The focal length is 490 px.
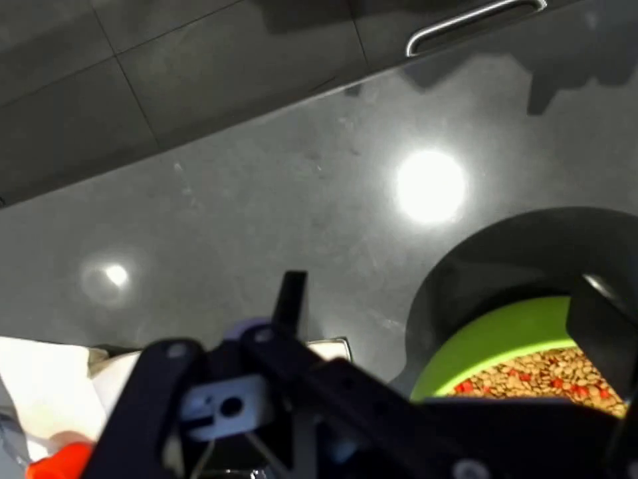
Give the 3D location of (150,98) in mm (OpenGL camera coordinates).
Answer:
(-418, 351, -1253)

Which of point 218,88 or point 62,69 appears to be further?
point 62,69

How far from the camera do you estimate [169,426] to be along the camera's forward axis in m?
0.088

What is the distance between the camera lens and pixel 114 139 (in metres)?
1.320

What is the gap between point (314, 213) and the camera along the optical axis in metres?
0.311

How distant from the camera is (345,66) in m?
1.100

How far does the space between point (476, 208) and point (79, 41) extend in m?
1.263

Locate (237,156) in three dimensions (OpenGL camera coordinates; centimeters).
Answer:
(-5.0, 5.2, -30.9)

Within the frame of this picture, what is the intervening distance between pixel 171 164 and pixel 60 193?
0.296 feet

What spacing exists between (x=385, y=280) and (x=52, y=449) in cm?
36.3

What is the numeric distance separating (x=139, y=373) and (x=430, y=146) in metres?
0.218

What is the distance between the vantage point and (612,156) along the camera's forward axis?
10.11 inches

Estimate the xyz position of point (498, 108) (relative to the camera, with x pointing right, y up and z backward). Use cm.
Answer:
(9.8, 7.2, -26.1)

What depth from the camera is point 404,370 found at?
13.50 inches

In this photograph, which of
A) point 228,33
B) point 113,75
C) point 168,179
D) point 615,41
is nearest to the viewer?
point 615,41

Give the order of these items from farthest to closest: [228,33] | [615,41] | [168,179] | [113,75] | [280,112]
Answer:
[113,75] → [228,33] → [168,179] → [280,112] → [615,41]

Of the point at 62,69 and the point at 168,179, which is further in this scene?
the point at 62,69

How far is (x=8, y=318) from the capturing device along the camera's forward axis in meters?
0.411

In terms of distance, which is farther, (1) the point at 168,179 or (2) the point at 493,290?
(1) the point at 168,179

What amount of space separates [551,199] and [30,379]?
0.437m

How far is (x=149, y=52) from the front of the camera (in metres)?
1.208

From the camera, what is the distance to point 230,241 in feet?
1.096

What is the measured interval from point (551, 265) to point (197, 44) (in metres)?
1.088
